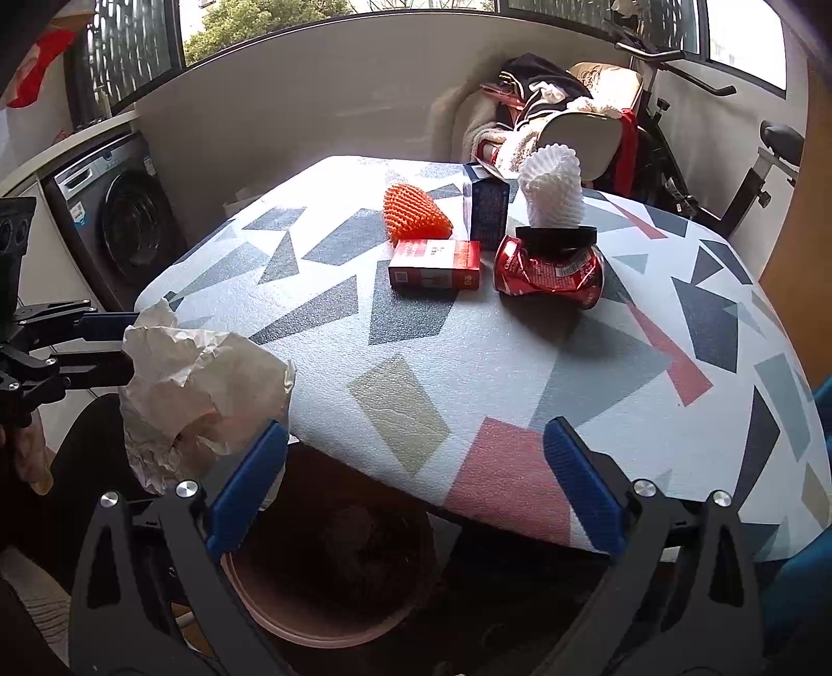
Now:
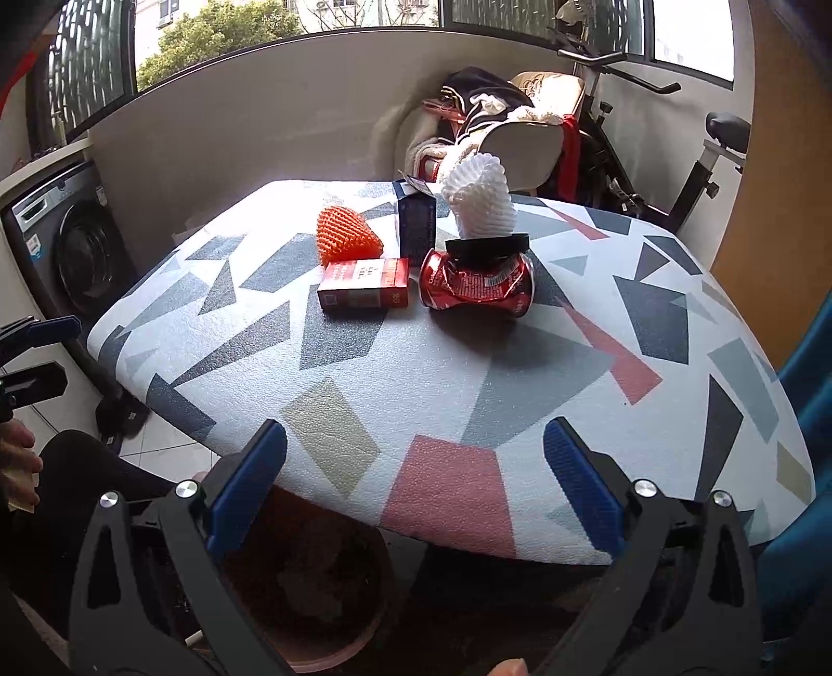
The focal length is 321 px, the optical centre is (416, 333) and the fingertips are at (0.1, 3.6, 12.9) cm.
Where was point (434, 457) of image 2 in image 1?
[503, 441]
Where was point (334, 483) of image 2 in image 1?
[401, 461]
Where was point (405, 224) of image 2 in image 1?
[478, 207]
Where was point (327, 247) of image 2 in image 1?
[397, 224]
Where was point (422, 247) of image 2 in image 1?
[493, 231]
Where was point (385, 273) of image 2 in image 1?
[457, 255]
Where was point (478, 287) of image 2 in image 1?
[550, 276]
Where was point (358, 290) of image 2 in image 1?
[430, 270]
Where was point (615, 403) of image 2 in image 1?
[670, 403]
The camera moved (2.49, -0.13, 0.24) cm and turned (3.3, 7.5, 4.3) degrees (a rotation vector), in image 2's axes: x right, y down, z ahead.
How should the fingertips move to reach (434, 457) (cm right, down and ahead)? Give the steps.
Same point in image 1: (503, 441)
Lens distortion: too large to triangulate
Depth by eye ~ 19.7 cm
Right of the camera ~ 1.2 cm
Down from the camera ~ 8.0 cm
From the fingertips = (right, down, depth) - fingertips = (1.2, 8.0, 19.7) - (0.1, 3.6, 12.9) = (1.1, 4.4, 6.8) cm
Between the fingers? no
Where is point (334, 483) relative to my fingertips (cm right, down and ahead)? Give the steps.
Same point in image 1: (401, 461)
Lens distortion: too large to triangulate
Depth by eye ~ 18.7 cm
Right of the camera ~ -5.3 cm
Down from the camera ~ 9.7 cm
From the fingertips = (right, down, depth) - fingertips = (-5.3, 9.7, 18.7) - (0.1, 3.6, 12.9) = (-5.4, 6.1, 5.8) cm
Between the fingers? no
